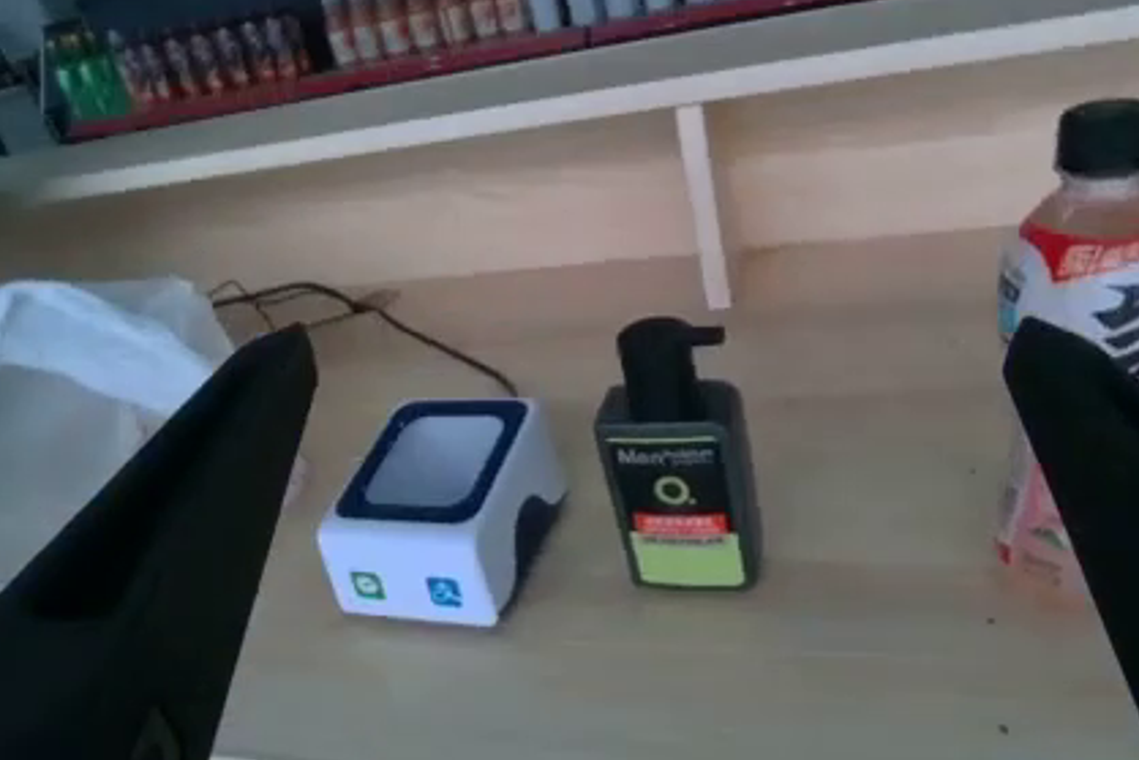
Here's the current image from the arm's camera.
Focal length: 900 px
[request] For a two-finger grasp, how wide is the bottle near (x=668, y=426)?
[reply] 0.063 m
[request] Can you tell me whether the bag near (x=55, y=371) or the bottle near (x=668, y=426) is closer to the camera?
[reply] the bottle
